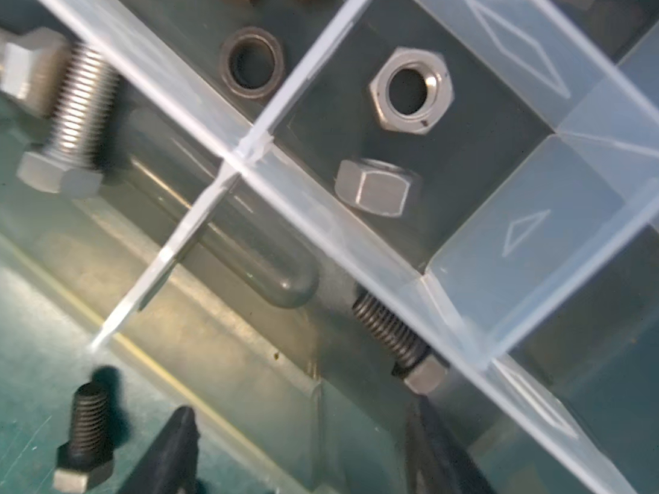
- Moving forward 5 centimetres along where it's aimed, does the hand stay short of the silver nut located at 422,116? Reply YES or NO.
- YES
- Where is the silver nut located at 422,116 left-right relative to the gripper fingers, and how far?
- 4.3 centimetres to the right
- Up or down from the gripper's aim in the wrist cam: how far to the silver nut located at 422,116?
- 5.6 centimetres up
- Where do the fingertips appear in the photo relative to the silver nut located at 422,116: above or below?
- below
